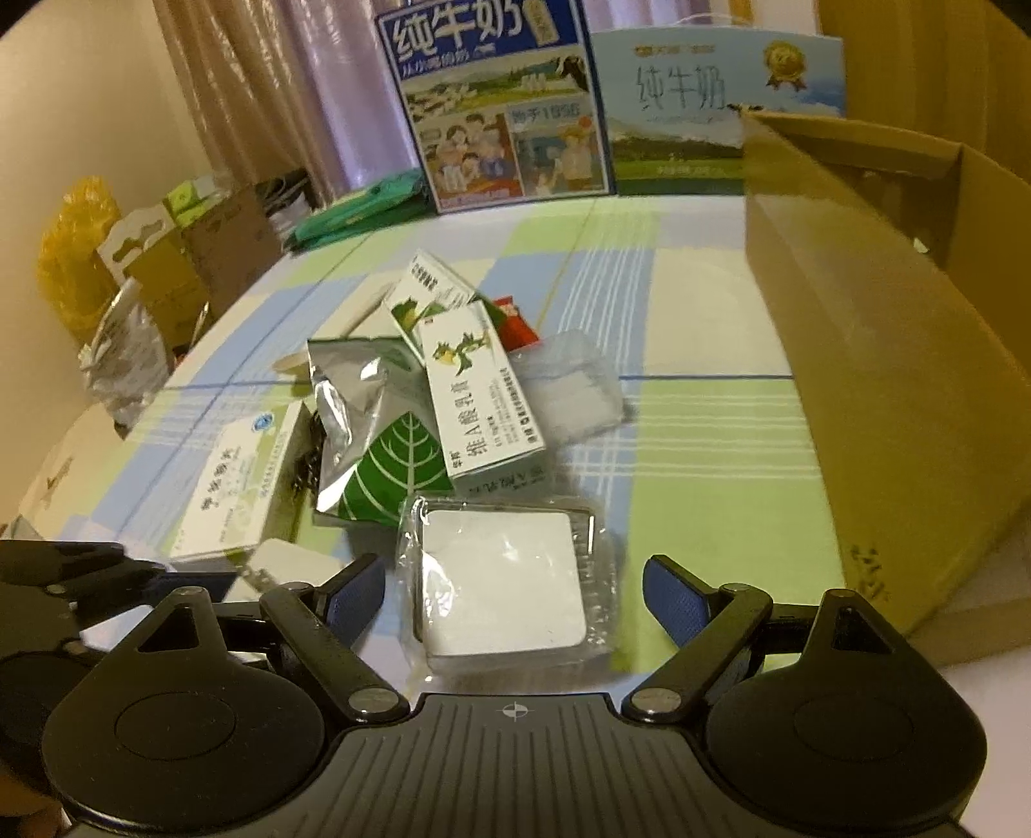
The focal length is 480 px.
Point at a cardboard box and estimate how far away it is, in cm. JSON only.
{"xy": [491, 440], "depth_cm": 18.9}
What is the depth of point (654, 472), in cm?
23.0
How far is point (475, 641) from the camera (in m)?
0.150
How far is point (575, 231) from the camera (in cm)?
44.2
